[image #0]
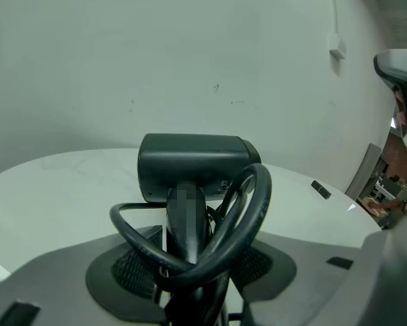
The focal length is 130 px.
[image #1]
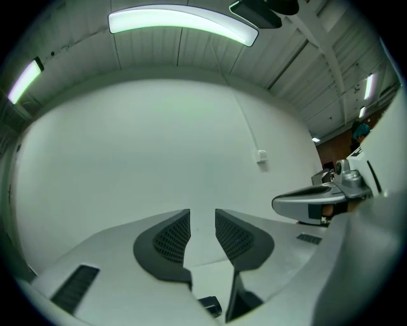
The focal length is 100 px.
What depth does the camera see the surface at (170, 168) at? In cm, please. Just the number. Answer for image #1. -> 51
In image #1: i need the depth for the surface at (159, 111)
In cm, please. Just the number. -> 61
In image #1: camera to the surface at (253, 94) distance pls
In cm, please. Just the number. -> 107
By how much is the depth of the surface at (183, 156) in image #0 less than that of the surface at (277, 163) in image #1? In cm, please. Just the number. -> 63
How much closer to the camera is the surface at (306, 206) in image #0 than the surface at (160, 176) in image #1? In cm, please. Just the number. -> 19
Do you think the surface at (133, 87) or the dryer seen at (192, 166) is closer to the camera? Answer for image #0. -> dryer seen at (192, 166)
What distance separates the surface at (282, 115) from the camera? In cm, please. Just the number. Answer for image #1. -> 114
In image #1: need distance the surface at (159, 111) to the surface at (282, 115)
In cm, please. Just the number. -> 166
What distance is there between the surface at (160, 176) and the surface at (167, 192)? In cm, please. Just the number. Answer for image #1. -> 9
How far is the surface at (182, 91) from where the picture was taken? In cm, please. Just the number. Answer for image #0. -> 34
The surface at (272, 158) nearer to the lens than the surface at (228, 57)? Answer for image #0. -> No.
